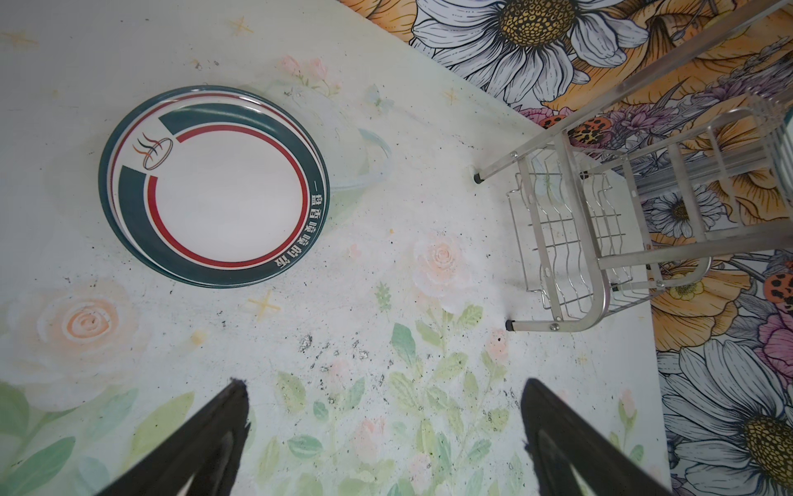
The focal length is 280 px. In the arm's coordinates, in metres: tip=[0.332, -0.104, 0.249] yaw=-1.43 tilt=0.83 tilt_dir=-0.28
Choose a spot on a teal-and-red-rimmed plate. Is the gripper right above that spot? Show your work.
Teal-and-red-rimmed plate: at (213, 174)
Spot straight below the gripper: (292, 347)
Gap right in the picture ≈ -0.098 m
Gap up in the picture ≈ 0.166 m
Picture right, in the arm's axes = (cos(yaw), sin(yaw)) = (cos(-1.43), sin(-1.43)) = (0.140, -0.990)
Picture up, in the arm's axes = (-sin(yaw), cos(yaw)) = (0.990, 0.140)
Move = gap right * picture right + gap up * picture up = -0.098 * (0.140, -0.990) + 0.166 * (0.990, 0.140) = (0.151, 0.120) m
Target = tip + move = (0.332, -0.104) + (0.151, 0.120) = (0.483, 0.016) m
Length of the move = sqrt(0.151^2 + 0.120^2) = 0.193 m
Lined up (within 0.02 m)? 0.193 >= 0.02, so no
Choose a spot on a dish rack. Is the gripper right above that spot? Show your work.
Dish rack: at (601, 271)
Spot straight below the gripper: (292, 347)
Gap right in the picture ≈ 0.306 m
Gap up in the picture ≈ 0.076 m
Picture right, in the arm's axes = (cos(yaw), sin(yaw)) = (cos(-1.43), sin(-1.43)) = (0.140, -0.990)
Picture up, in the arm's axes = (-sin(yaw), cos(yaw)) = (0.990, 0.140)
Move = gap right * picture right + gap up * picture up = 0.306 * (0.140, -0.990) + 0.076 * (0.990, 0.140) = (0.118, -0.292) m
Target = tip + move = (0.332, -0.104) + (0.118, -0.292) = (0.450, -0.396) m
Length of the move = sqrt(0.118^2 + (-0.292)^2) = 0.315 m
Lined up (within 0.02 m)? 0.315 >= 0.02, so no
